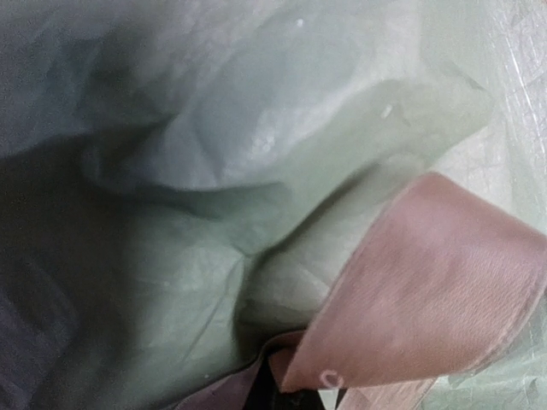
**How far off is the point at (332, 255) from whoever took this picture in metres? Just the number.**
0.095

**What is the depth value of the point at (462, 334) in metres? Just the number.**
0.089

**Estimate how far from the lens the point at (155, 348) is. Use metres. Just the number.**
0.087

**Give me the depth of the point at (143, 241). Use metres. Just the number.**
0.083

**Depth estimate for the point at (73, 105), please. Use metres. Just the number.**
0.070

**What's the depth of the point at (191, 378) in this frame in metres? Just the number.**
0.095

